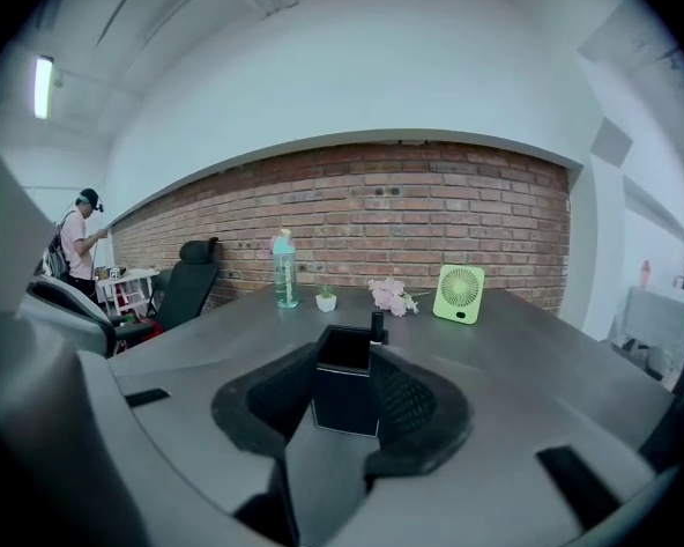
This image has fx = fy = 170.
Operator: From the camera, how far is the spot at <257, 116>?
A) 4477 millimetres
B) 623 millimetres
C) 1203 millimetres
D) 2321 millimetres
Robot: B
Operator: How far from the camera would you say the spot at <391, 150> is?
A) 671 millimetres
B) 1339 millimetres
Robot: A
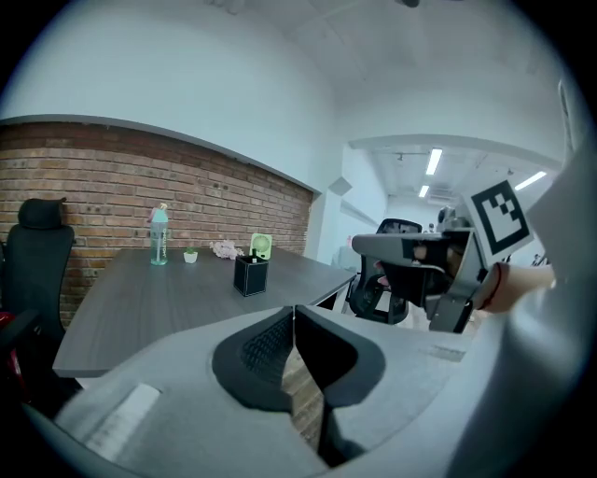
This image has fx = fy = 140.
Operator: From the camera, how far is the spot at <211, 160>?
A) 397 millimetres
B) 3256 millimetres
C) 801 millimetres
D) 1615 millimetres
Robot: C
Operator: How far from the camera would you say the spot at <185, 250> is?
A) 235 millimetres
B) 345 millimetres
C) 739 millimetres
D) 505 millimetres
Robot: C
